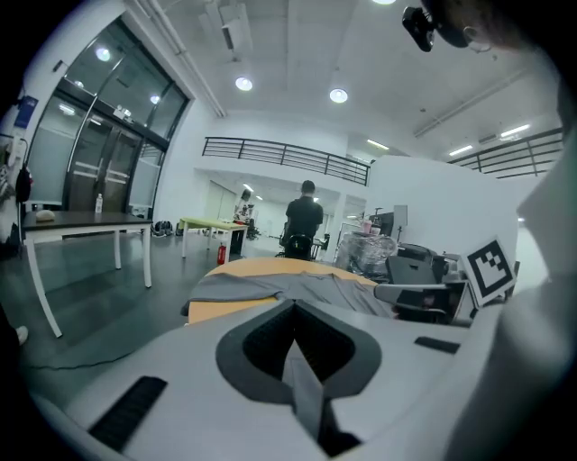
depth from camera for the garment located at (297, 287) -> I'd say 0.551m.
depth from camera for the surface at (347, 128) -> I'd say 4.168m.
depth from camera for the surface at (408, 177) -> I'd say 2.334m.
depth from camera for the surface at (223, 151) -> I'd say 4.163m.
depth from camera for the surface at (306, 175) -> I'd say 4.138m.
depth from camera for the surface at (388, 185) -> I'd say 3.057m.
